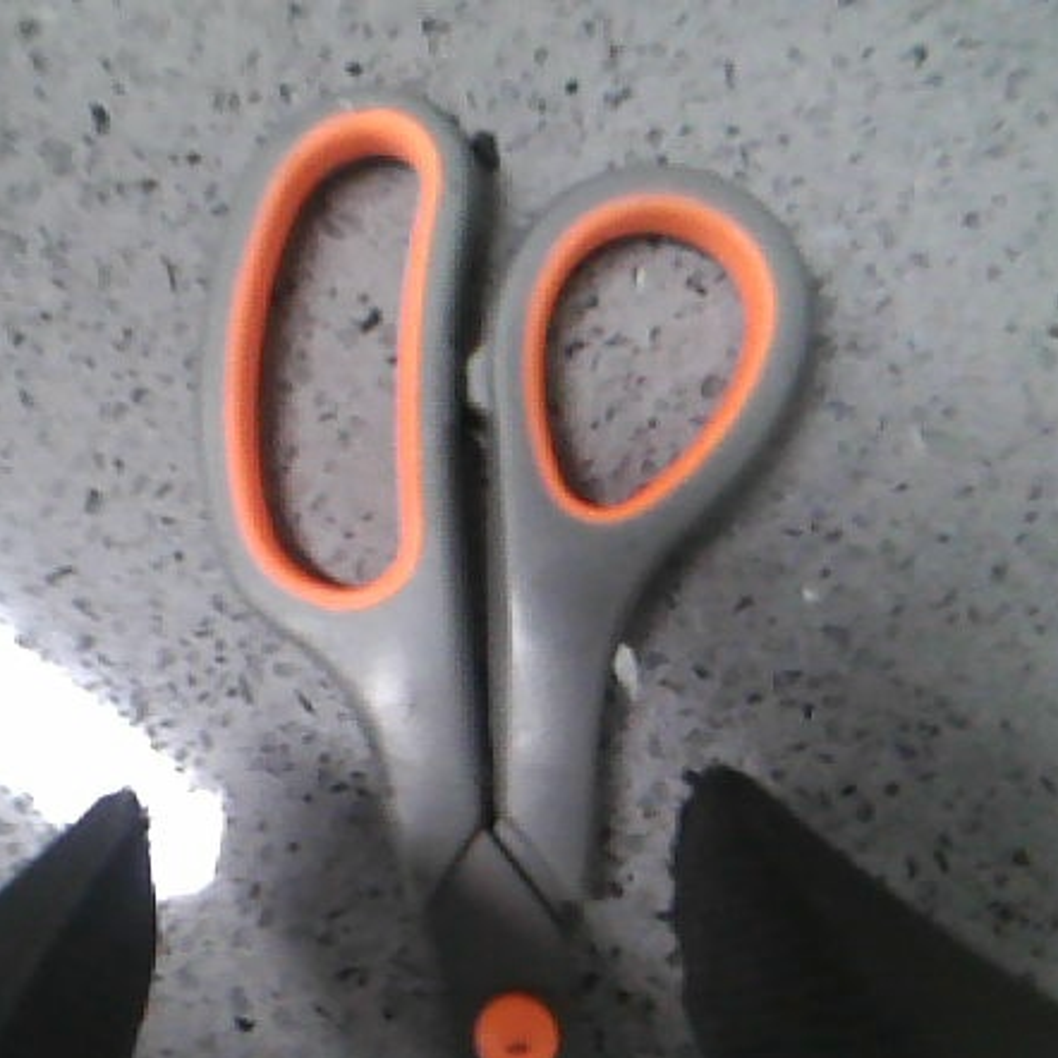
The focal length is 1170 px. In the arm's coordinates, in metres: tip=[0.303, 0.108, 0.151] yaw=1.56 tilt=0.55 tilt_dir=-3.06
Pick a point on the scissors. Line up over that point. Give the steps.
Scissors: pixel (472, 659)
Spot straight below the gripper: (443, 850)
Gap right in the image ≈ 0.005 m
Gap up in the image ≈ 0.023 m
Image right, in the arm's axes = (cos(yaw), sin(yaw)) = (cos(1.56), sin(1.56)) = (0.011, 1.000)
Image up, in the arm's axes = (-sin(yaw), cos(yaw)) = (-1.000, 0.011)
Move = gap right × image right + gap up × image up = 0.005 × (0.011, 1.000) + 0.023 × (-1.000, 0.011) = (-0.023, 0.005) m
New position = tip + move = (0.303, 0.108) + (-0.023, 0.005) = (0.280, 0.113) m
Distance to move = √((-0.023)² + 0.005²) = 0.024 m
Lined up to begin with (within 0.02 m)? 0.024 ≥ 0.02, so no
